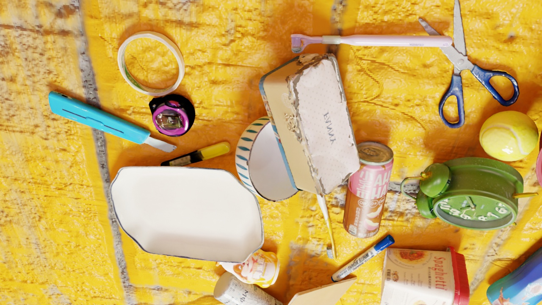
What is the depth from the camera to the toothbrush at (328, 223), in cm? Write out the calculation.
Opposite edges: (320, 194), (333, 259)
Actual size across the line of sight ≈ 10.9 cm
Size in the image = √((333 − 320)² + (259 − 194)²) = 66 px
Focal length ≈ 390 px
Distance from the camera = focal length × actual size / size in the image = 390 × 10.9 / 66 = 64.4 cm
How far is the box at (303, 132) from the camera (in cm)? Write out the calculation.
Opposite edges: (290, 60), (333, 190)
Actual size across the line of sight ≈ 17.4 cm
Size in the image = √((333 − 290)² + (190 − 60)²) = 137 px
Distance from the camera = focal length × actual size / size in the image = 390 × 17.4 / 137 = 49.5 cm
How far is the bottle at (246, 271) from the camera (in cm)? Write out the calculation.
Opposite edges: (217, 262), (276, 279)
Actual size across the line of sight ≈ 11.0 cm
Size in the image = √((276 − 217)² + (279 − 262)²) = 61 px
Distance from the camera = focal length × actual size / size in the image = 390 × 11.0 / 61 = 70.3 cm
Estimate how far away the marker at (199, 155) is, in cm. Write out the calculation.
Opposite edges: (161, 165), (229, 144)
Actual size across the line of sight ≈ 10.8 cm
Size in the image = √((229 − 161)² + (165 − 144)²) = 71 px
Distance from the camera = focal length × actual size / size in the image = 390 × 10.8 / 71 = 59.3 cm
